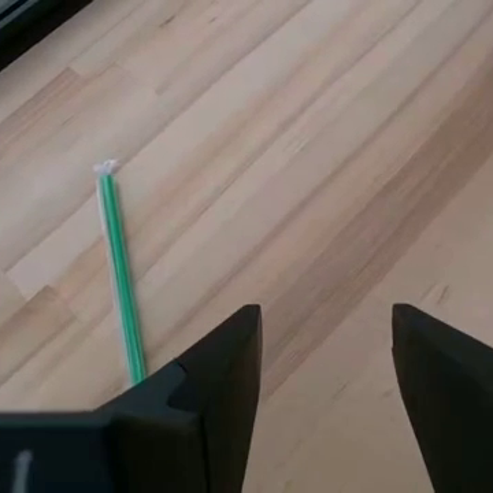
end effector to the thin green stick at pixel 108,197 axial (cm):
12.2
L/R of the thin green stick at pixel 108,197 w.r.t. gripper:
left
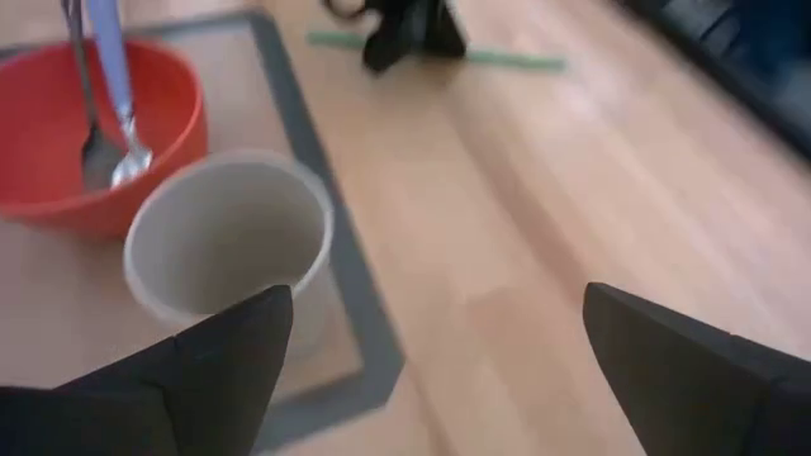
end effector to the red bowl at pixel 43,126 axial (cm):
19.7
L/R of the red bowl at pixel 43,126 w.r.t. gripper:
left
